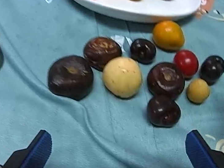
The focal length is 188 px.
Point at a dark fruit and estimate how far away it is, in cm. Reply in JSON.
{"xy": [71, 77], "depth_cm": 16.5}
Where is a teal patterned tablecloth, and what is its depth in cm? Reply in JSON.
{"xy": [26, 15], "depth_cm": 24.7}
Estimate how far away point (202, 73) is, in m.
0.20
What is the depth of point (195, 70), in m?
0.20
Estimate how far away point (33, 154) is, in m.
0.08
